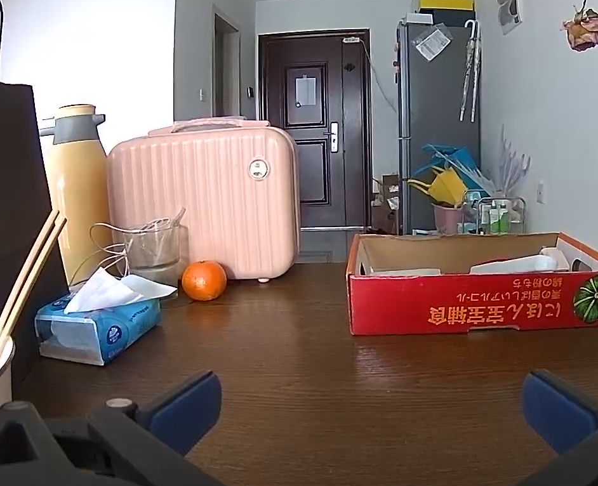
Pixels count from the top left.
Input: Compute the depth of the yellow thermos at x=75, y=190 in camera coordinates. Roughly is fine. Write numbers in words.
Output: Seventy-four centimetres
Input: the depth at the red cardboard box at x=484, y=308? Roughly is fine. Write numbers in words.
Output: Forty-nine centimetres
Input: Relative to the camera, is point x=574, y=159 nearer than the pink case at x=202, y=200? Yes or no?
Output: No
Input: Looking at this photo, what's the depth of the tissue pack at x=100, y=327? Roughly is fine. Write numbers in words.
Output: Forty-seven centimetres
